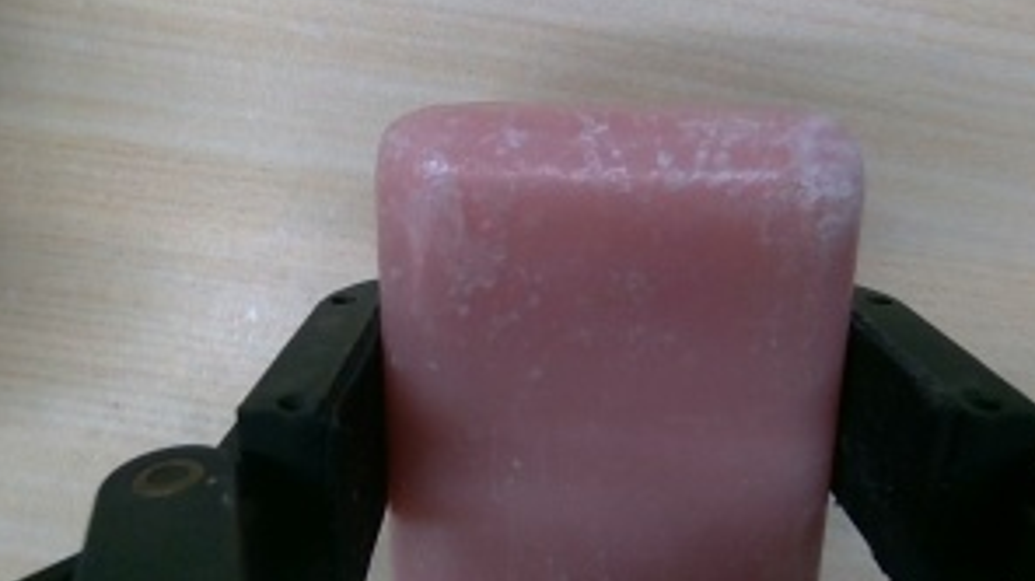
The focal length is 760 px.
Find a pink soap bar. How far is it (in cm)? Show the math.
Location: (617, 243)
Endpoints: (389, 406), (833, 406)
Size in the image = 833 - 389 = 444 px
True size ≈ 4.5 cm
Distance = focal length · true size / size in the image = 760 · 4.5 / 444 = 7.7 cm
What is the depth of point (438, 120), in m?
0.075
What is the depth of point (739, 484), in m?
0.075
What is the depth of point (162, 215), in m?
0.130
